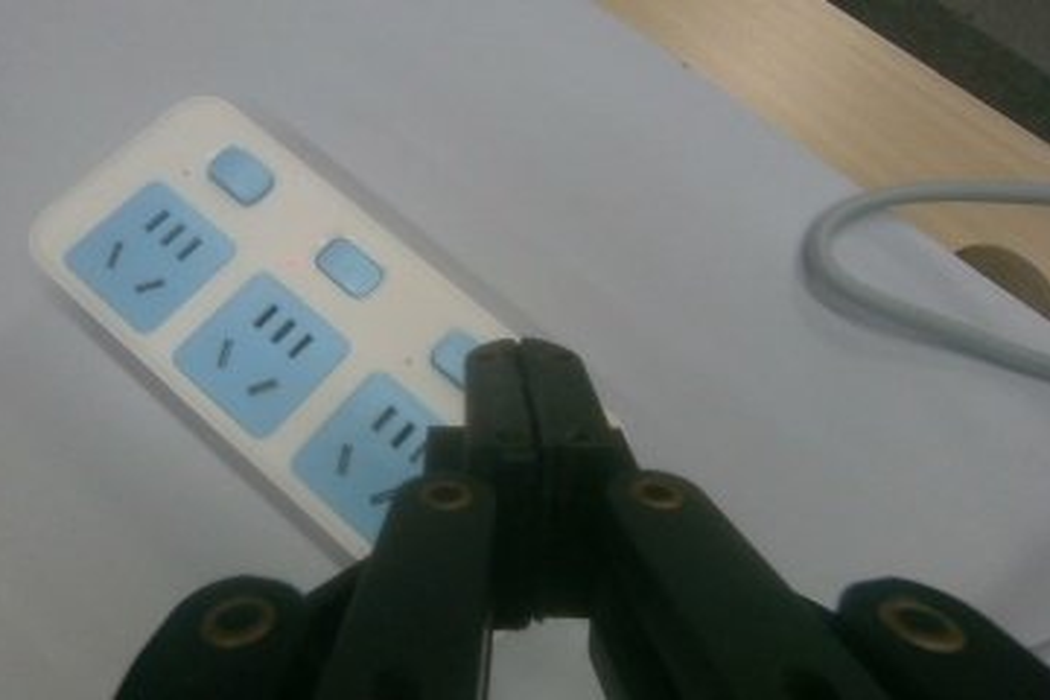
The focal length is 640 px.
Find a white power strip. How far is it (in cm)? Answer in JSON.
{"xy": [135, 176], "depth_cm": 17.8}
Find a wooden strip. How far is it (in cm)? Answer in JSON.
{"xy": [850, 88], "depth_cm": 27.3}
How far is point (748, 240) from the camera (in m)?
0.222
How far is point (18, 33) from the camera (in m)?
0.223
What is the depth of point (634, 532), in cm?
6.6
